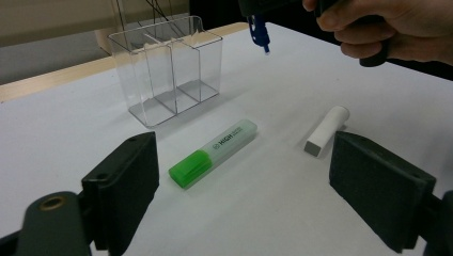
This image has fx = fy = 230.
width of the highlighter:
3 cm.
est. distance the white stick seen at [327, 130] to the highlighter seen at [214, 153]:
14 cm.
